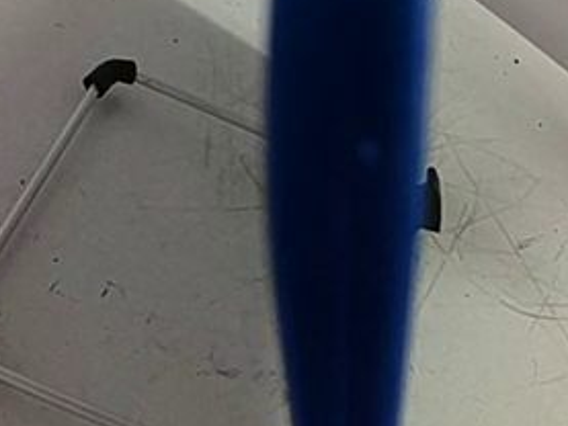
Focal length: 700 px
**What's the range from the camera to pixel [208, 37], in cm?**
36.3

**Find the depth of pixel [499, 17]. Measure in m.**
0.625

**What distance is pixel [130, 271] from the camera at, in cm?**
25.1

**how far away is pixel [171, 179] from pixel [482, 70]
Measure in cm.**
30.2

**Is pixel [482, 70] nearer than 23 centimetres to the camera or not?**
No

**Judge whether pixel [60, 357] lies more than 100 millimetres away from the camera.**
Yes

